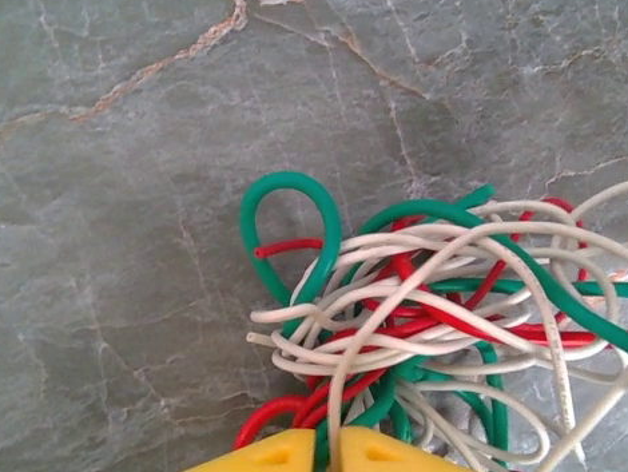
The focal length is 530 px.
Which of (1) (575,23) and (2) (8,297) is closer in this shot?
(2) (8,297)

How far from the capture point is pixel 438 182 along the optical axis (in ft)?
0.387

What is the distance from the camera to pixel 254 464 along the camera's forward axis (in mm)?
75

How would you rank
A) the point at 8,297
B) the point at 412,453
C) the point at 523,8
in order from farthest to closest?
the point at 523,8 > the point at 8,297 > the point at 412,453

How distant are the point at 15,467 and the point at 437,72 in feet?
0.391

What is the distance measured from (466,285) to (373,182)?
0.100ft

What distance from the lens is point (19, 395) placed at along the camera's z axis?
0.328ft

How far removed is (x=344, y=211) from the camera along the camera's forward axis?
4.46 inches

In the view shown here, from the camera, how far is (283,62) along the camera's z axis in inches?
4.33

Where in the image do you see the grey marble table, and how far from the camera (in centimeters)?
[98,179], 10.2 centimeters

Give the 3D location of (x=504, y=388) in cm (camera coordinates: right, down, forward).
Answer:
(4.5, 3.6, 12.2)

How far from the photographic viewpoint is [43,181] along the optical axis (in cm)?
10.0

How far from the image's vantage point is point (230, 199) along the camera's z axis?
0.108 metres

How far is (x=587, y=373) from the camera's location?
0.112 meters

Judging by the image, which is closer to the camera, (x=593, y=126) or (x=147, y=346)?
(x=147, y=346)

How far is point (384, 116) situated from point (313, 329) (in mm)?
49

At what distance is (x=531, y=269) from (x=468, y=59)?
5.3 cm

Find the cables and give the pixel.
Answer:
[433,324]

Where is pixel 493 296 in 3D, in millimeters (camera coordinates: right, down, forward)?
(36, 12, 105)
